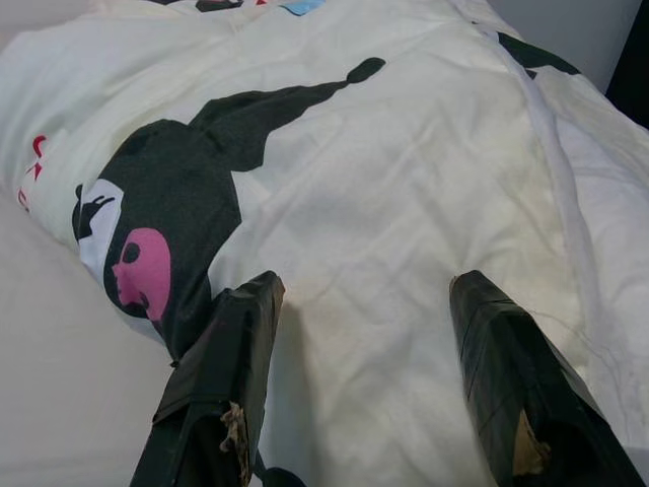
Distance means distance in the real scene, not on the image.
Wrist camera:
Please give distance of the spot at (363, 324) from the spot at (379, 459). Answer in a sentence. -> Taking depth into account, the spot at (363, 324) and the spot at (379, 459) are 3.5 centimeters apart.
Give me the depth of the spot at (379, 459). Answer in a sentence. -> Measured from the camera, the spot at (379, 459) is 10.9 centimeters away.
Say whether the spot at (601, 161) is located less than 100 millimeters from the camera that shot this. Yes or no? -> No
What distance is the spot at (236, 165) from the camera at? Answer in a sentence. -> The estimated depth of the spot at (236, 165) from the camera is 16.0 centimeters.
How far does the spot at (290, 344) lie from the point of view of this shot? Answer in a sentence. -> In camera coordinates, the spot at (290, 344) has a depth of 12.7 centimeters.
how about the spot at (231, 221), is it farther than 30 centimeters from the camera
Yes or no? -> No
